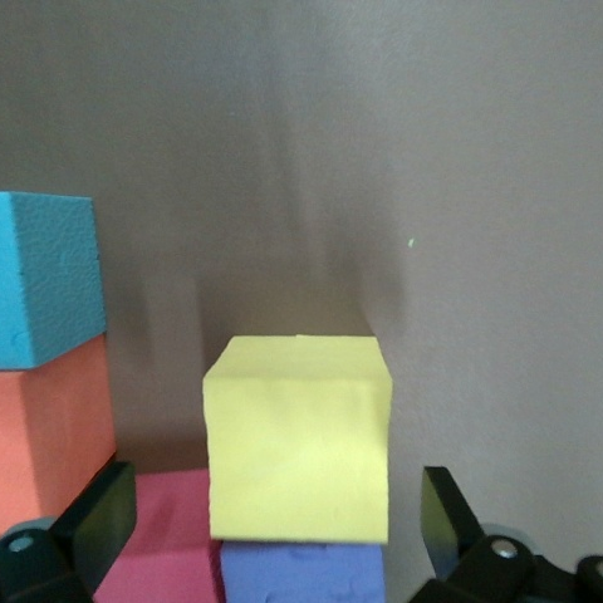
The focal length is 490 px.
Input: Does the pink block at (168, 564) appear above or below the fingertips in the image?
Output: below
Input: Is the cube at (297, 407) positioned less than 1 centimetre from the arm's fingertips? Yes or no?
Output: no
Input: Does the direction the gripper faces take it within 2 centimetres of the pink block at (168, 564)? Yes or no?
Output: no
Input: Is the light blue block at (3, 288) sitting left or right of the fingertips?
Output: left
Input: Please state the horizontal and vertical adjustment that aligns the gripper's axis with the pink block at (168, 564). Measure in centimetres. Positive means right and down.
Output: (-4.1, 3.1)
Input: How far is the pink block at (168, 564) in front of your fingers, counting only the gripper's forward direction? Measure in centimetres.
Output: 0.7
